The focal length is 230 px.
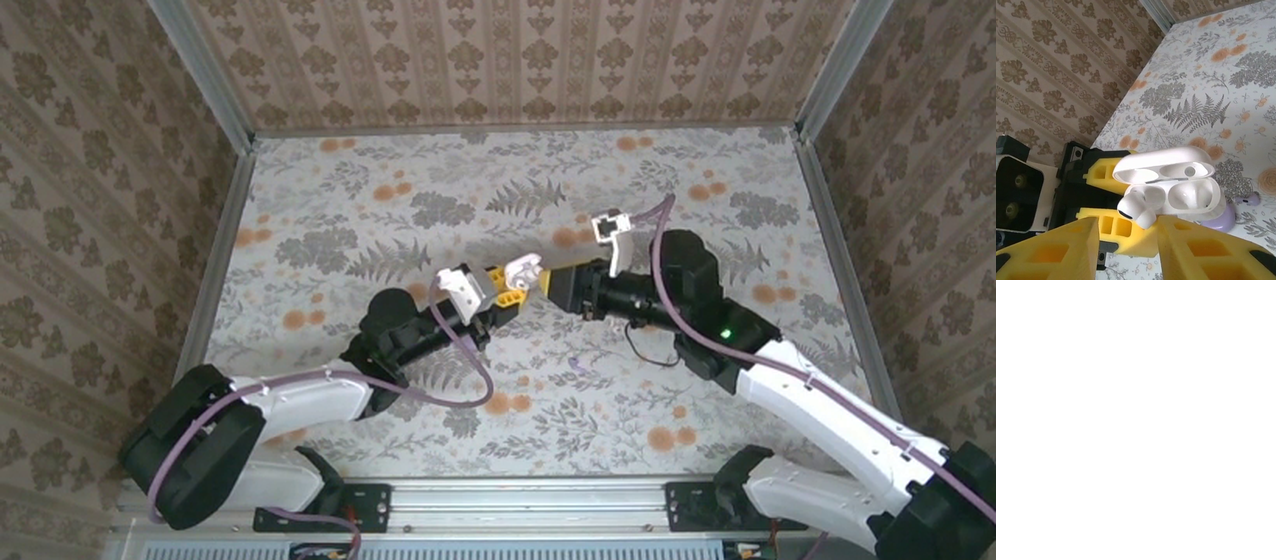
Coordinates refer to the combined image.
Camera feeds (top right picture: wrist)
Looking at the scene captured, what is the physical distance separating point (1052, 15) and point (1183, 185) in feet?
2.243

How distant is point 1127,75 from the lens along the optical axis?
0.804 meters

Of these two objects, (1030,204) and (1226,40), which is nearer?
(1030,204)

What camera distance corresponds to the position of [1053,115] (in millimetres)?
697

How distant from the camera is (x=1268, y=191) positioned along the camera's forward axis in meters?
0.315

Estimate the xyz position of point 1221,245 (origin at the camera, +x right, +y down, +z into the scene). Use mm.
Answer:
(26, 31, 69)

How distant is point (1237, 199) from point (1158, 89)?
370mm

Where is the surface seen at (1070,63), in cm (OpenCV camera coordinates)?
(-20.2, -23.5, 68.8)

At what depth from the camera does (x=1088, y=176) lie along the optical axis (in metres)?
0.161

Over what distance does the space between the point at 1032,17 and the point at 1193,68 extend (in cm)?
45.5

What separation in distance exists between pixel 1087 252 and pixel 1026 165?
10.3 centimetres

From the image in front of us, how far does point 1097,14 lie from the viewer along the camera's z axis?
0.698m

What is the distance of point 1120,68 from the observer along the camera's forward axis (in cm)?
78.4

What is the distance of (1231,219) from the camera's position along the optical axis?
31.2cm

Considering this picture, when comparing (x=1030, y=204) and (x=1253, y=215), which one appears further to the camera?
(x=1253, y=215)

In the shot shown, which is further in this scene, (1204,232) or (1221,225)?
(1221,225)

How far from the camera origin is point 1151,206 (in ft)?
0.400

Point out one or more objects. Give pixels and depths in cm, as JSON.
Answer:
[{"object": "case", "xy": [1200, 195], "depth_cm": 12.2}]
